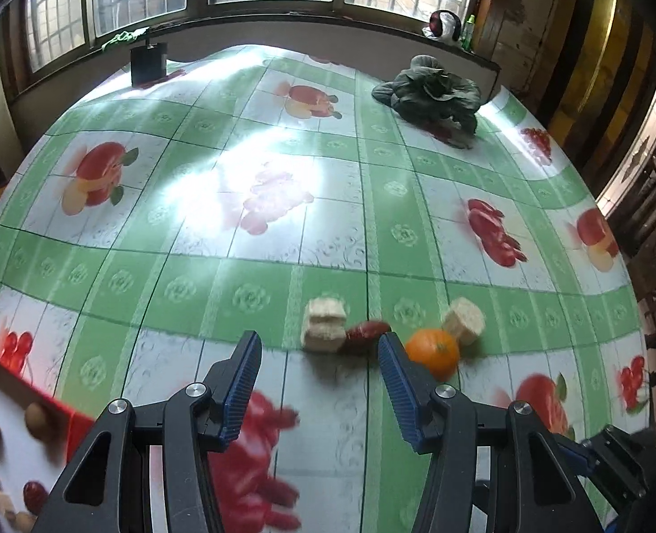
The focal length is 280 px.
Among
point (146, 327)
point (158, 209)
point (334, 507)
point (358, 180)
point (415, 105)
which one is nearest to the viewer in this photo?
point (334, 507)

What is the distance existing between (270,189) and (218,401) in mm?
179

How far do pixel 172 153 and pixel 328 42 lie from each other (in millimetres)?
1010

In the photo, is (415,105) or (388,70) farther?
(388,70)

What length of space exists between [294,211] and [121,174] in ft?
0.57

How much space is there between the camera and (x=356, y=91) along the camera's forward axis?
371 millimetres

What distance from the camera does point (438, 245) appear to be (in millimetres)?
206

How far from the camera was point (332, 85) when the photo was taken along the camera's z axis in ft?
1.17

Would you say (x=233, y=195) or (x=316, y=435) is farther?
(x=233, y=195)

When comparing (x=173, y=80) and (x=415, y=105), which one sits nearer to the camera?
(x=173, y=80)

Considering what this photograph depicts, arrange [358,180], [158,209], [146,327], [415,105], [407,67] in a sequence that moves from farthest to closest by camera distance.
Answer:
1. [407,67]
2. [415,105]
3. [358,180]
4. [158,209]
5. [146,327]

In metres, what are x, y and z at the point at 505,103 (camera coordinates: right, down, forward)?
(0.336, -0.307, 0.370)

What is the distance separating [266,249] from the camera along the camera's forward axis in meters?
0.18

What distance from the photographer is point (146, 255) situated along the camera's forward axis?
16.6 centimetres

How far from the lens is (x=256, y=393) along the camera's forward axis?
0.13 metres

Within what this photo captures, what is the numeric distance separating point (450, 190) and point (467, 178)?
0.161 ft

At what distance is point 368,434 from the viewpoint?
0.12 m

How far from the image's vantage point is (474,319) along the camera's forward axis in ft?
0.50

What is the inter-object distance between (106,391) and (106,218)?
14.8 cm

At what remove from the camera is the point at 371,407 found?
13.1cm

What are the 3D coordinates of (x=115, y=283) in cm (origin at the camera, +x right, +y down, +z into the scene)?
(-14.7, 1.1, 15.0)

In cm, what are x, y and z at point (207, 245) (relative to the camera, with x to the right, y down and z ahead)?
(-8.3, -1.5, 17.8)

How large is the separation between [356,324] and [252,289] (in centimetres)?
6.6
